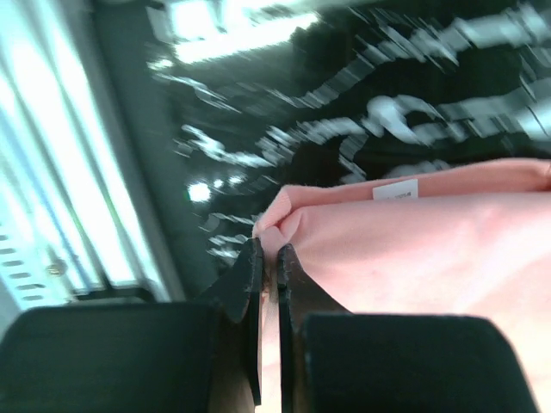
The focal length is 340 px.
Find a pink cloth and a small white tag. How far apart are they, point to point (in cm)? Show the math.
Pink cloth: pixel (463, 249), depth ≈ 16.7 cm
Small white tag: pixel (406, 188), depth ≈ 16.2 cm
Gap across the image ≈ 4.3 cm
Depth gap = 16.7 − 16.2 = 0.5 cm
Distance = √(gap across the image² + depth gap²) = √(4.3² + 0.5²) = 4.3 cm
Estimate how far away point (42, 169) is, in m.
0.213
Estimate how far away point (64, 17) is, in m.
0.176
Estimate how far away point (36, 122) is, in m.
0.201
